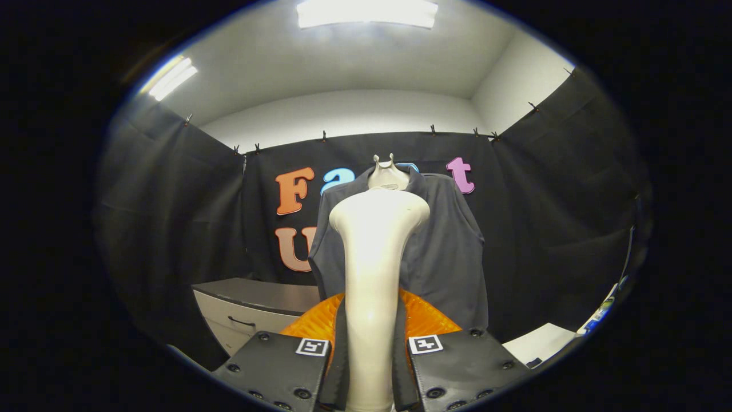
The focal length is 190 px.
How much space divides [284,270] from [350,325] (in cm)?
124.5

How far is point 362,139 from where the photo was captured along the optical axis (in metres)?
1.306

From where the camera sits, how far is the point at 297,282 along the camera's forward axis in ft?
3.677

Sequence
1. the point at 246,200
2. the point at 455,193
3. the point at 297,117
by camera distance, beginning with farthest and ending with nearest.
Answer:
1. the point at 297,117
2. the point at 246,200
3. the point at 455,193

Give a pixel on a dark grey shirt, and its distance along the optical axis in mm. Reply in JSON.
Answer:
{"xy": [446, 252], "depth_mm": 451}

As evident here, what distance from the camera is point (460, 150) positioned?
48.78 inches

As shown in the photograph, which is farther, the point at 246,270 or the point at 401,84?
the point at 401,84

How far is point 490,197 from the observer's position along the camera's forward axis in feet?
3.693

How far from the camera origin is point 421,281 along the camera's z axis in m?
0.434

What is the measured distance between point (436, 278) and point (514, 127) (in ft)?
4.975

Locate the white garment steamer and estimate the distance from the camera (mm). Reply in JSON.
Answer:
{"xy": [374, 257], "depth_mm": 120}

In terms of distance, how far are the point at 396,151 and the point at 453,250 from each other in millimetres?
1013

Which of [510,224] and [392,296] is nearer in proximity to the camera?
[392,296]

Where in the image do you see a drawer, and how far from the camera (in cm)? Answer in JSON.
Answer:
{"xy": [251, 312], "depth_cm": 41.0}

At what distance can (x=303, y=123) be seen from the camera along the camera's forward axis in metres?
2.044

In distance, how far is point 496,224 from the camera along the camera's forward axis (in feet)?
3.528

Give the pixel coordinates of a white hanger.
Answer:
(388, 171)

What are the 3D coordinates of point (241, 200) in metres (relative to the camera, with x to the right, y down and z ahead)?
(-0.994, -0.115, 1.189)

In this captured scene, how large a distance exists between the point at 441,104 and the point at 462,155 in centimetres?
176.2

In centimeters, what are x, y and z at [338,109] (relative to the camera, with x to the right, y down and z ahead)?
(-42.7, -161.5, 213.1)

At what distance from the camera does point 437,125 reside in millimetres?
2108
